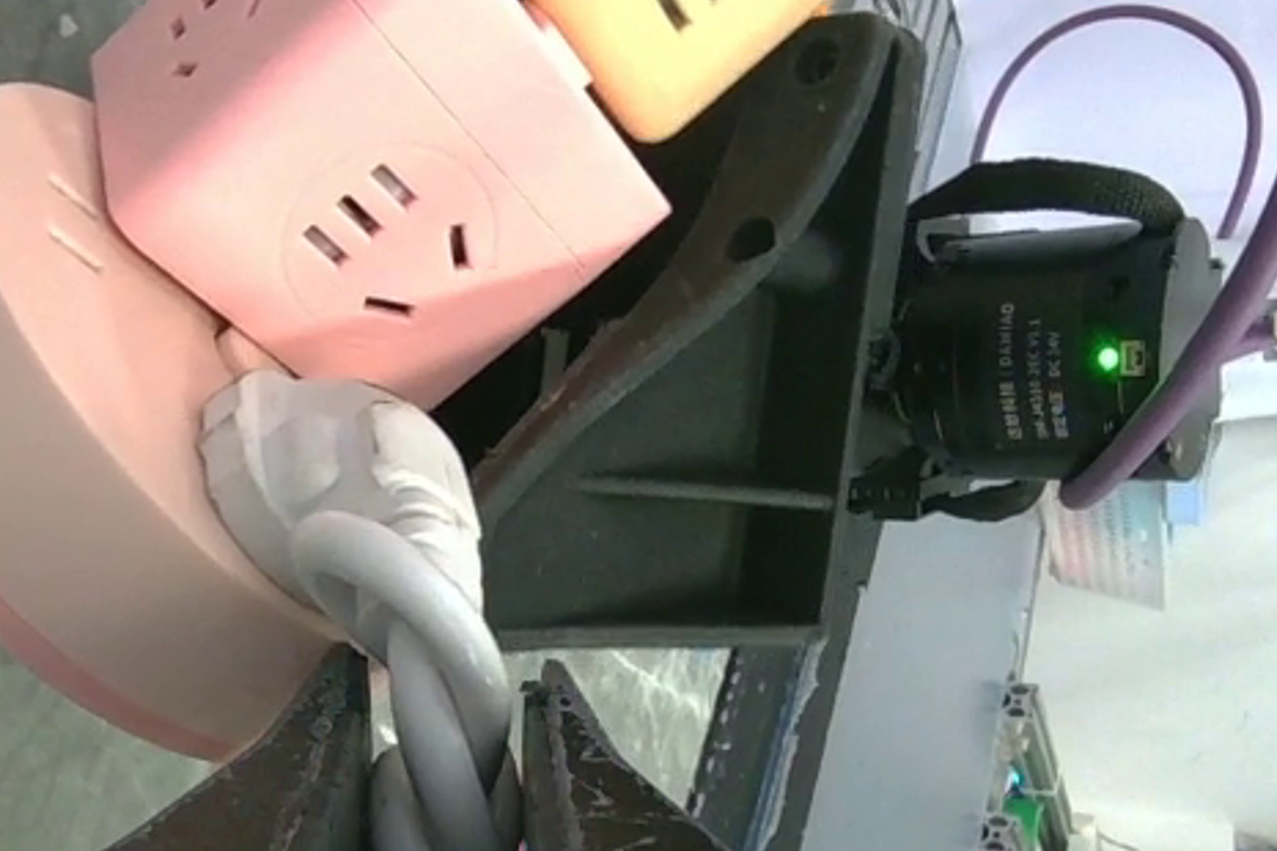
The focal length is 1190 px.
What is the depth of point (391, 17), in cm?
13.5
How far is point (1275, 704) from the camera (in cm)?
164.8
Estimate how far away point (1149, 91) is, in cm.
78.9
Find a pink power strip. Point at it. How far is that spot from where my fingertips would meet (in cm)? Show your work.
Where the fingertips would meet: pixel (467, 679), depth ≈ 14.9 cm
Pink power strip: pixel (377, 182), depth ≈ 14.9 cm
Forward = object depth - fingertip depth = 14.9 - 14.9 = 0.0 cm
Right of the fingertips ≈ -1.1 cm
Down from the fingertips ≈ -6.2 cm
Straight-line distance = √(forward² + right² + down²) = √(0.0² + (-1.1)² + (-6.2)²) = 6.3 cm
